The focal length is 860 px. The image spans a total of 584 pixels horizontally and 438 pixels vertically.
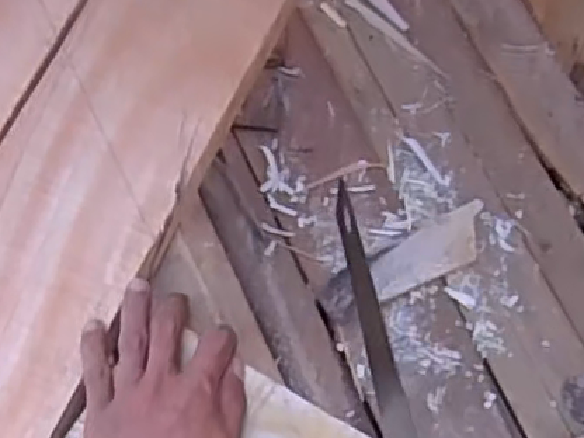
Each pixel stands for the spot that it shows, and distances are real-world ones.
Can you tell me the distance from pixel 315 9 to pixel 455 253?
0.499 metres

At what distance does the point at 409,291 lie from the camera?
1326 mm

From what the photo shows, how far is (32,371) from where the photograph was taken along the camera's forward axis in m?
0.505

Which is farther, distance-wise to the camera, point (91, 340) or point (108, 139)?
point (108, 139)

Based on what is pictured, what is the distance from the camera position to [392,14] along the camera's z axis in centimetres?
154.1

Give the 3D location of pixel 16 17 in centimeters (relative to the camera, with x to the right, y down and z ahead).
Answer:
(-18.2, -13.1, 60.0)

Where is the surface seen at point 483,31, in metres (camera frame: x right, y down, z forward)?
(0.336, -0.324, 1.548)

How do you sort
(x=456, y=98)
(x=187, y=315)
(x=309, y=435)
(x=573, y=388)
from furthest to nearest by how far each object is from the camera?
(x=456, y=98) > (x=573, y=388) > (x=187, y=315) > (x=309, y=435)

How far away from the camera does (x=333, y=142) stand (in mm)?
1439

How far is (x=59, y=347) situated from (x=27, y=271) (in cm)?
5.4

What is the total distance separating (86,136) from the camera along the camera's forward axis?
563 millimetres

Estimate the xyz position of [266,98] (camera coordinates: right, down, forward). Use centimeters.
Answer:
(-4.1, -19.4, 145.9)

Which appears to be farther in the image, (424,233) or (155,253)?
(424,233)

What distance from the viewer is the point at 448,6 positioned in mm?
1565

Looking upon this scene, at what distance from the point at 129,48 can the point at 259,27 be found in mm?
86

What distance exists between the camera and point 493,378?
1.277m

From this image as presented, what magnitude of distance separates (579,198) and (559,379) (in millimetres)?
307

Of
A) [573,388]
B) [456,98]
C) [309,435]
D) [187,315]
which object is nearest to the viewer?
[309,435]

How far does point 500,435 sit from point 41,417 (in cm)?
89.3

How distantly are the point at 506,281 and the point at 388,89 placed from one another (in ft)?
1.244

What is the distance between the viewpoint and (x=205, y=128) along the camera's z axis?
0.566 metres

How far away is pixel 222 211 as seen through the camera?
1.379 metres

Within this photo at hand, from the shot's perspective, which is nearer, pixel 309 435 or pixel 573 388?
pixel 309 435
